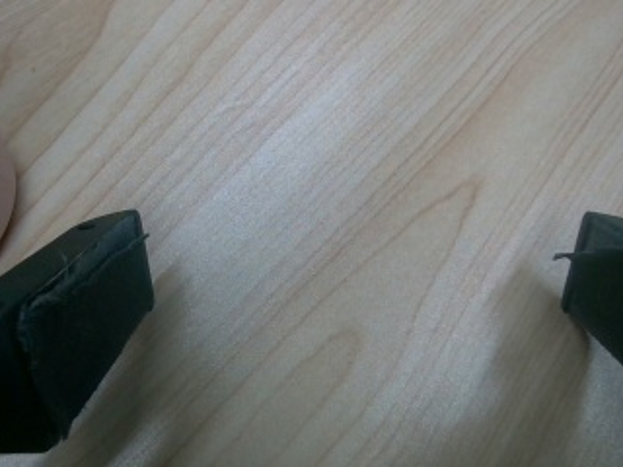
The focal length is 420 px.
Estimate how far from the lens pixel (x=573, y=199) is. Round it.

0.11 metres.

Looking at this photo, what's the depth of pixel (x=458, y=121)? Round it.

0.11 metres.

Say the depth of pixel (x=300, y=57). Round it.

0.12 metres.

Can you tell how far pixel (x=141, y=448) is from the camera? Round it.

0.09 metres.

does pixel (x=220, y=65) exceed 0.2 metres in distance from the camera
Answer yes or no.

No.

